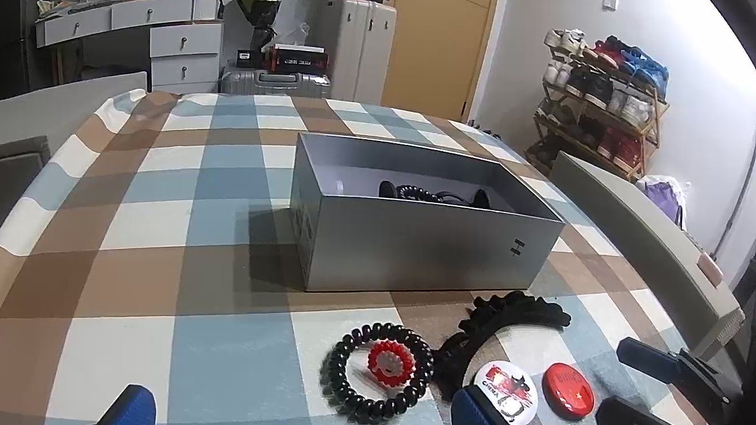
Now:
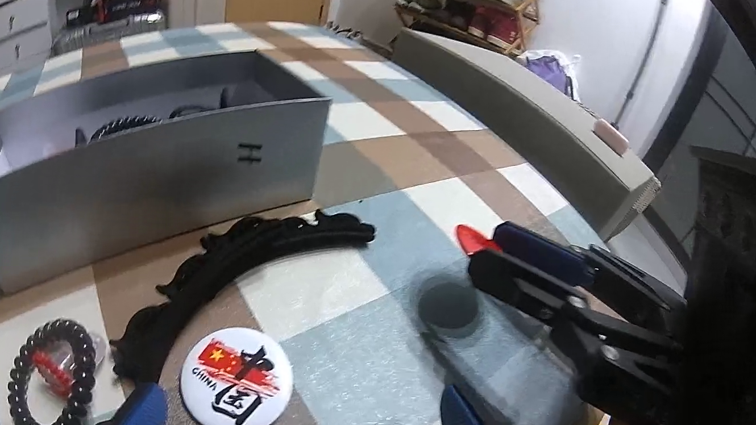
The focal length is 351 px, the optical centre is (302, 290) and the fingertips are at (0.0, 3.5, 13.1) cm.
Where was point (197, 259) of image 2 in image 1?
[488, 311]
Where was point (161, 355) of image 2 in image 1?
[464, 368]
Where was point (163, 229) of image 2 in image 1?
[438, 283]
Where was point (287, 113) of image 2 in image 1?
[540, 226]
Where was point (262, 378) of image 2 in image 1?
[523, 395]
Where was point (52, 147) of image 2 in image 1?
[342, 185]
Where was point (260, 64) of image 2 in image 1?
[499, 175]
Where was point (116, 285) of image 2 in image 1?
[412, 312]
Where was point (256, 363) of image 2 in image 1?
[520, 385]
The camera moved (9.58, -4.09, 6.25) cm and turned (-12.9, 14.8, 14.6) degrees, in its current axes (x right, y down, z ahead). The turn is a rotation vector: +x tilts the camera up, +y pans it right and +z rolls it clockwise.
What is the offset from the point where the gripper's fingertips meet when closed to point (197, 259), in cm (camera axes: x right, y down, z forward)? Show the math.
In image 1: (488, 311)
Lens distortion: too large to triangulate
Depth ~ 13.7 cm
Right of the camera ~ -4.3 cm
Down from the camera ~ -1.3 cm
Offset = (right, down, depth) - fingertips = (-4.3, -1.3, 13.7) - (0.0, 3.5, 13.1) = (-4.3, -4.8, 0.6) cm
Is that point where the fingertips would close? no
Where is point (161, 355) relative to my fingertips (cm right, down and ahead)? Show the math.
In image 1: (464, 368)
Lens distortion: too large to triangulate
Depth ~ 12.5 cm
Right of the camera ~ -5.4 cm
Down from the camera ~ 2.5 cm
Offset = (right, down, depth) - fingertips = (-5.4, 2.5, 12.5) - (0.0, 3.5, 13.1) = (-5.4, -1.0, -0.6) cm
Is that point where the fingertips would close? no
